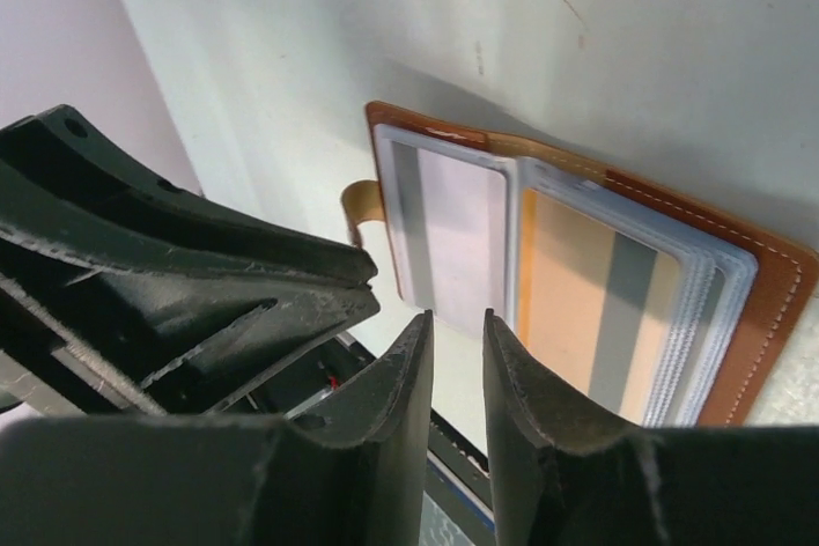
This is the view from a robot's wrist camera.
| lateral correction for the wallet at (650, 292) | right |
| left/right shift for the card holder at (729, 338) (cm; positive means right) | 7.0 |
